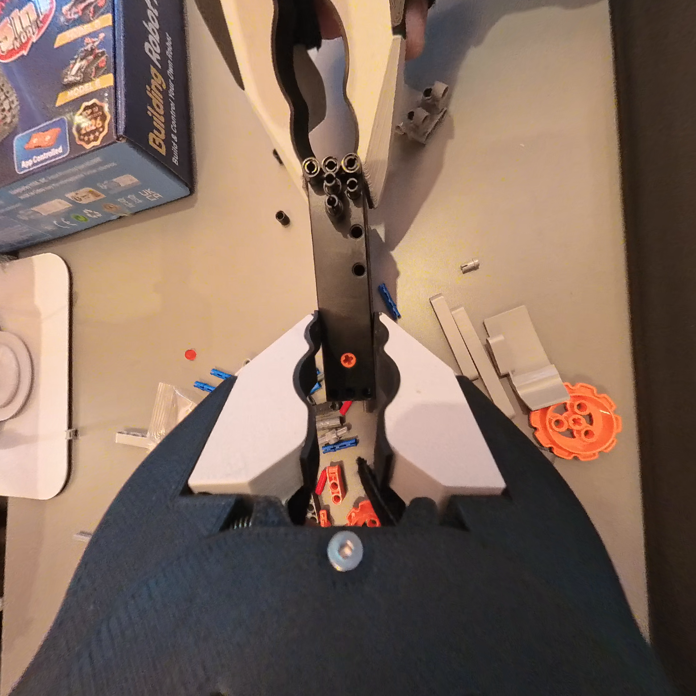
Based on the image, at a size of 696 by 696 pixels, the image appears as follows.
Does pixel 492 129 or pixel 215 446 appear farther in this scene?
pixel 492 129

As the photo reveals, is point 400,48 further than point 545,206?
No

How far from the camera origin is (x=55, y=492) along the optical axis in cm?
25.9

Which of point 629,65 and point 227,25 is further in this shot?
point 629,65

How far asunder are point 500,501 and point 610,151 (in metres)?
0.210

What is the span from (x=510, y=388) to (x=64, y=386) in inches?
14.22

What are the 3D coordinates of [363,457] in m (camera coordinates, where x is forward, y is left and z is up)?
(0.192, -0.010, -0.072)

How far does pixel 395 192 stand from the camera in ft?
0.640

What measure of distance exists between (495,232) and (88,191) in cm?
29.5

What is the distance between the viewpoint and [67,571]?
0.257m

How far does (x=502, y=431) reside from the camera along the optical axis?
2.97 inches

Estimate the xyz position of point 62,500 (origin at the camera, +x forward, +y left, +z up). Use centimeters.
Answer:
(26.2, 25.6, -13.6)

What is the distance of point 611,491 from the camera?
0.511ft

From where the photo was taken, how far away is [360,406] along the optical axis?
0.194 metres

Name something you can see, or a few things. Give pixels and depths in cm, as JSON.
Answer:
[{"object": "boxed kit", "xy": [83, 113], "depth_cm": 19.1}, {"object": "orange gear", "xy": [575, 421], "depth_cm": 15.7}, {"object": "worktop", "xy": [226, 286], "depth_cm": 22.7}]

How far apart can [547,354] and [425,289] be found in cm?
7.9

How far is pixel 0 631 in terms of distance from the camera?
280 millimetres

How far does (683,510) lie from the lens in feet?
0.447
